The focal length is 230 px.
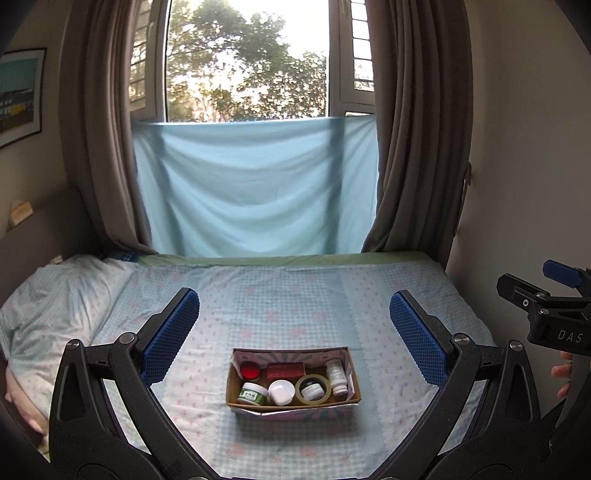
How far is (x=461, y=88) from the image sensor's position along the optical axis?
0.687 metres

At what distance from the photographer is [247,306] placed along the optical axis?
0.796 m

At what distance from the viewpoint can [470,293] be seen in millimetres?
860

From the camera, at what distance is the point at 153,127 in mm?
936

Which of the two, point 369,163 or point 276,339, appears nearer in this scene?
point 276,339

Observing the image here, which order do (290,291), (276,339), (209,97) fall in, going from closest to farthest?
(276,339)
(290,291)
(209,97)

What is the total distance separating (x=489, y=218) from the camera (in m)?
0.755

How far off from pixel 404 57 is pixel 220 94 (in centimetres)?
86.1

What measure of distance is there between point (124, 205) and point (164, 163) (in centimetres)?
31.7

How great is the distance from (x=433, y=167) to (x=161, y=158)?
135.2 cm

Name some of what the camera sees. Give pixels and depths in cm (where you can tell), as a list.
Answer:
- green-labelled jar (252, 394): 44.3 cm
- cardboard box (291, 403): 46.4 cm
- red lid (250, 370): 53.4 cm
- pillow (48, 306)
- bed (295, 295): 84.8 cm
- tape roll (313, 387): 47.9 cm

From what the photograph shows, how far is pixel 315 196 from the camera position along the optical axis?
116.4cm

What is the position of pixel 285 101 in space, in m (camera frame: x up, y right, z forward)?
(0.607, -0.048, 0.986)

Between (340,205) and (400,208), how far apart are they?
338mm

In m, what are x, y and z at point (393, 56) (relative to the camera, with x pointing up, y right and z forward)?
(0.713, 0.410, 0.688)

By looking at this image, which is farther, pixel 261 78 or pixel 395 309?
pixel 261 78

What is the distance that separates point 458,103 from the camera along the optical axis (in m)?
0.733

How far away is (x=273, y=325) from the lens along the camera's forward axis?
2.364ft
